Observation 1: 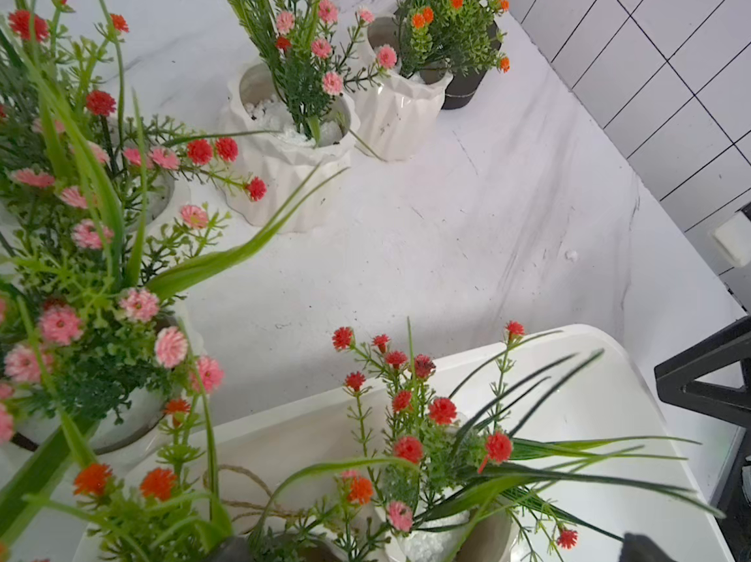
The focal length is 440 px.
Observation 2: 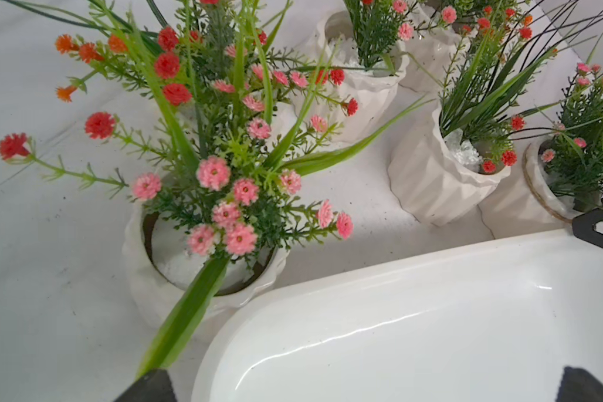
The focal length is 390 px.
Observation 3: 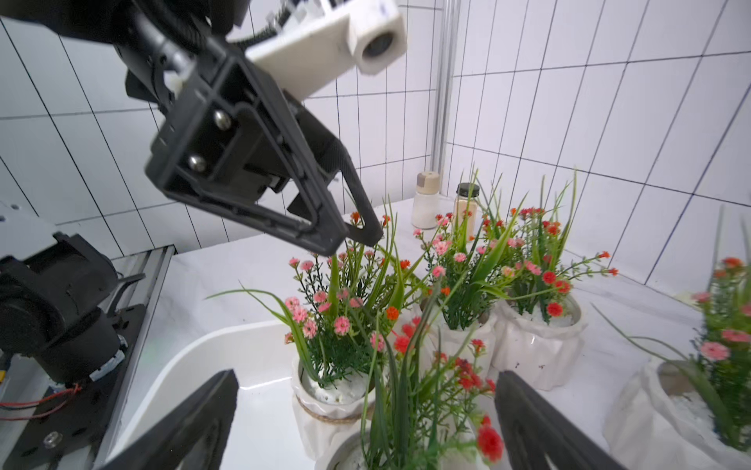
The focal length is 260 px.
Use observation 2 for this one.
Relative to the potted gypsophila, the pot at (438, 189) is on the right in the image.
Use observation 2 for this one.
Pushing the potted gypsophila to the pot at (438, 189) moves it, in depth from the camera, farther
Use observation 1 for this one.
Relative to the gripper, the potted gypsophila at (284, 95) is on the left.
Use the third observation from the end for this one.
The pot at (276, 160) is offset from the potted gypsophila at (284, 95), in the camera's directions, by 0.3 inches left, 1.4 inches down and 0.2 inches forward.
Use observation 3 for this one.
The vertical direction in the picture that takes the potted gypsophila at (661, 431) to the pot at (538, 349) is up.
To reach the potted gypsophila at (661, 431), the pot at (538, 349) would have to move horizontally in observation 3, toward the right.
